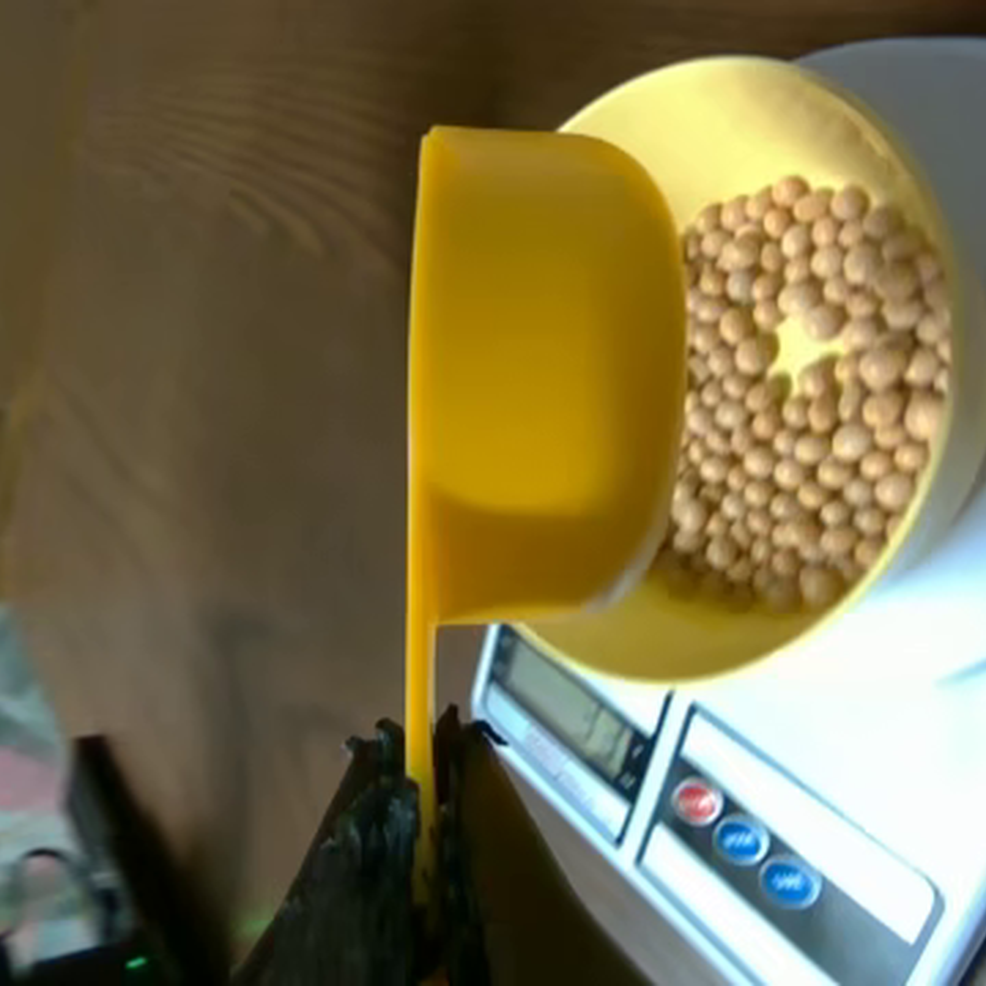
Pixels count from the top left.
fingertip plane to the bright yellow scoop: 24 mm
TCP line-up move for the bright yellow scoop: 16 mm to the right and 51 mm up
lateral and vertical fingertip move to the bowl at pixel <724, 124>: 64 mm to the right and 64 mm up
